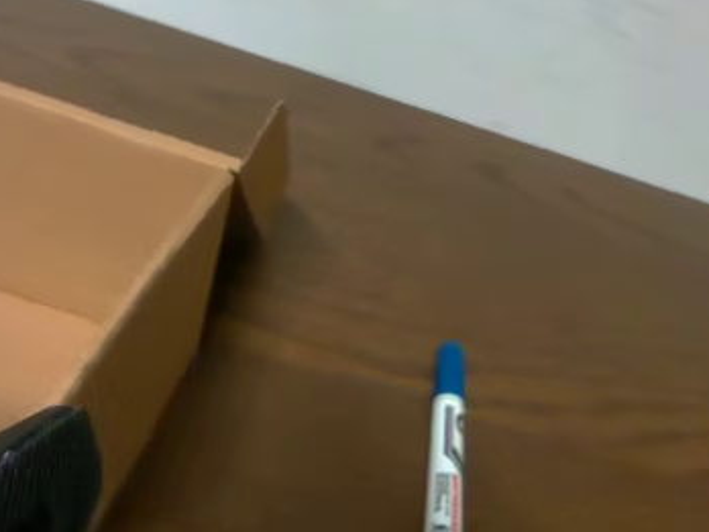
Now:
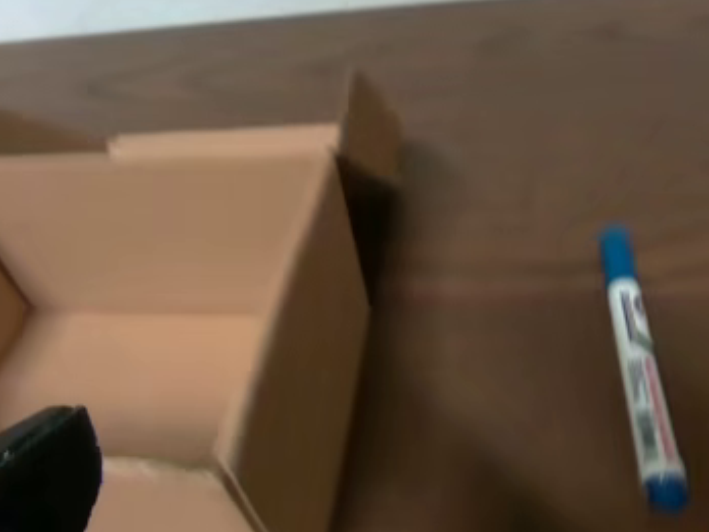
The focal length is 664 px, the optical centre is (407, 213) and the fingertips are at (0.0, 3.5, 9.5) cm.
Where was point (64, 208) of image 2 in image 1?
out of view
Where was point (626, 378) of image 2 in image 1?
[431, 488]
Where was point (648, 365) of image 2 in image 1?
[455, 483]
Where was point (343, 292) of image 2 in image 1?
[188, 318]
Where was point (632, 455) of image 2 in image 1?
out of view
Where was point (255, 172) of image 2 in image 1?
[146, 167]
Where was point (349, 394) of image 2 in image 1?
[151, 425]
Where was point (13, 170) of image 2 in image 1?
out of view
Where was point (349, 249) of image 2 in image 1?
[207, 281]
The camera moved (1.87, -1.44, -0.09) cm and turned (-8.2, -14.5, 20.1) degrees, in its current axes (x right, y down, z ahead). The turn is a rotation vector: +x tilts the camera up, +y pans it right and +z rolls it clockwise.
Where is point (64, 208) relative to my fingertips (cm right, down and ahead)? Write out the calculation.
Match in image 1: out of view, so can't triangulate
Depth by eye ≈ 30.0 cm
Right of the camera ≈ -15.7 cm
Down from the camera ≈ -0.2 cm
Offset = (right, down, depth) - fingertips = (-15.7, -0.2, 30.0) - (0.0, 3.5, 9.5) = (-15.7, -3.7, 20.5) cm
Would the fingertips close on that exact spot? no
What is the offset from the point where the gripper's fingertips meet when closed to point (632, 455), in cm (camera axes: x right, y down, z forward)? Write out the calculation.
Match in image 1: out of view, so can't triangulate
Depth by eye ≈ 25.4 cm
Right of the camera ≈ 8.7 cm
Down from the camera ≈ 9.4 cm
Offset = (right, down, depth) - fingertips = (8.7, 9.4, 25.4) - (0.0, 3.5, 9.5) = (8.7, 5.9, 15.9) cm
Would the fingertips close on that exact spot? no
